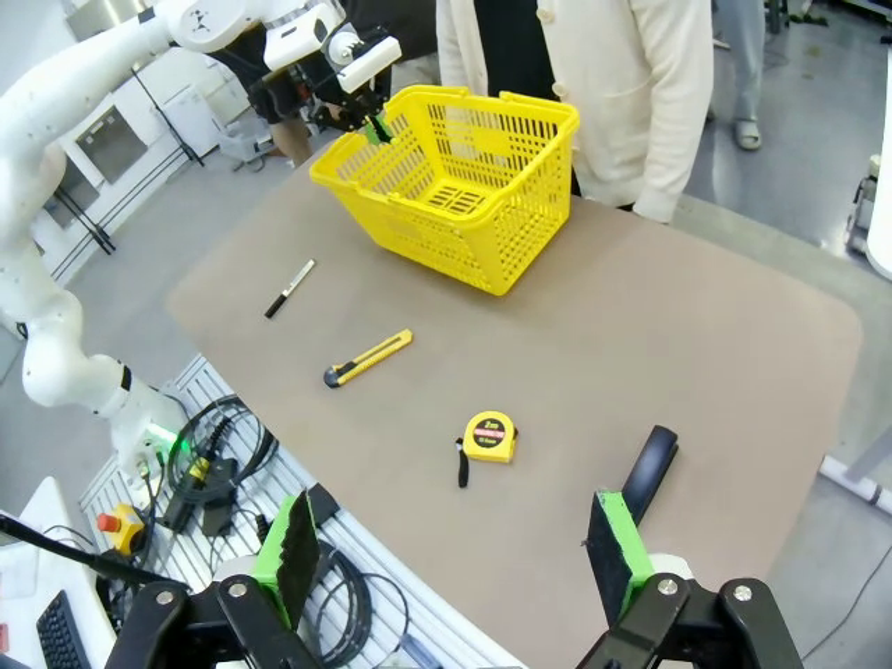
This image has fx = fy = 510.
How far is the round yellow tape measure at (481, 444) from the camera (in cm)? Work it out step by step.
Real size ≈ 7.4 cm
Opposite edges: (460, 456), (514, 426)
Size in the image = sqrt((514 - 460)^2 + (456 - 426)^2) = 62 px
Distance = focal length * real size / size in the image = 510 * 7.4 / 62 = 60.9 cm
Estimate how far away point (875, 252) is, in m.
0.564
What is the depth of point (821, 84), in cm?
210.0
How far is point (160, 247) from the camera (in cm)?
307.2
